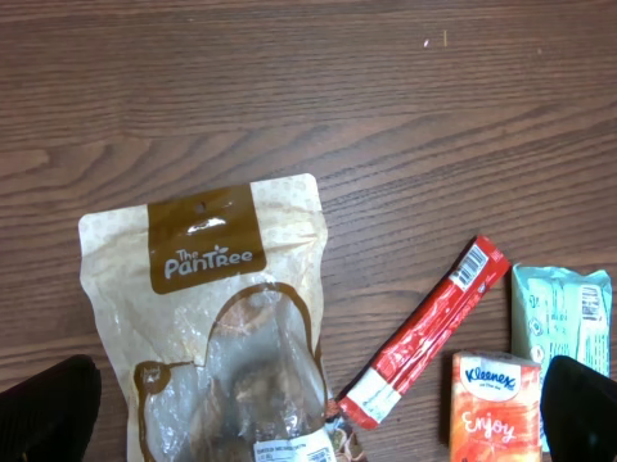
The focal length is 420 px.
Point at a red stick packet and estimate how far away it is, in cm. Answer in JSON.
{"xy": [400, 361], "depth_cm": 28.6}
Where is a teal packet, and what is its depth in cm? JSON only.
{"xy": [561, 316], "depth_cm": 29.4}
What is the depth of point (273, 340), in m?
0.27
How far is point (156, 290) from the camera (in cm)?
24.9
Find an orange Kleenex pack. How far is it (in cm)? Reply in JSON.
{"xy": [498, 386], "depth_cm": 26.7}
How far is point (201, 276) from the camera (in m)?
0.25
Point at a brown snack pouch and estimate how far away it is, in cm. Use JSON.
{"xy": [201, 273], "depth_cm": 25.3}
